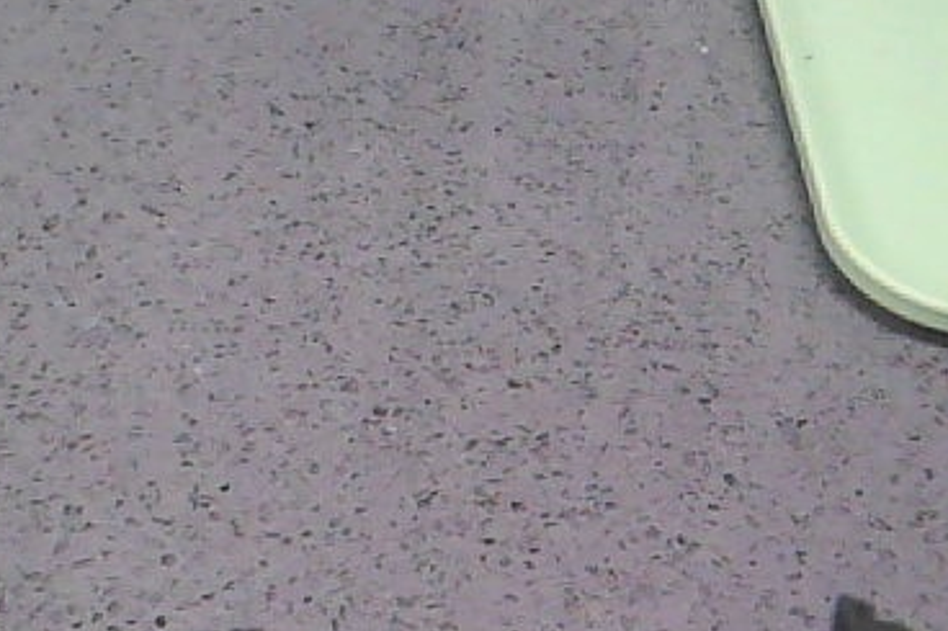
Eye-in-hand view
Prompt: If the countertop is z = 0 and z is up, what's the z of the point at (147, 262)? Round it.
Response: 0cm.

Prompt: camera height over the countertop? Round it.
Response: 22cm.

